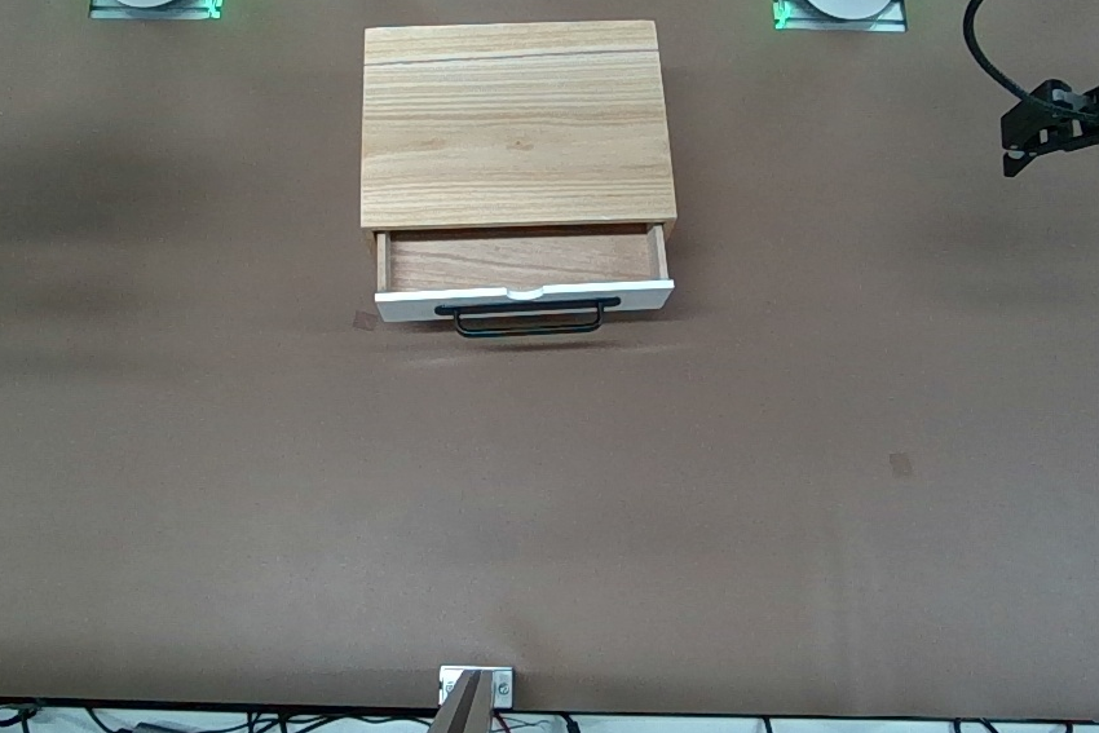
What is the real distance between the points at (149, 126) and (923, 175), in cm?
109.4
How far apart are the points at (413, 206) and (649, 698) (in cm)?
62.2
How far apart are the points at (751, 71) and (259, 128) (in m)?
0.719
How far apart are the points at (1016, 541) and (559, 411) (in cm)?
57.0
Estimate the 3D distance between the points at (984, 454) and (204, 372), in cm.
99.0
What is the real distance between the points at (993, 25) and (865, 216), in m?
0.393
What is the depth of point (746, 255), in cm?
114.1
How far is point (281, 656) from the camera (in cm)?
97.9
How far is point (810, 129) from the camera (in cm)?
119.9
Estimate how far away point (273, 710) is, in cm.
96.3
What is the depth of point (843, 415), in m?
1.068
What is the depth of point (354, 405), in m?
1.075
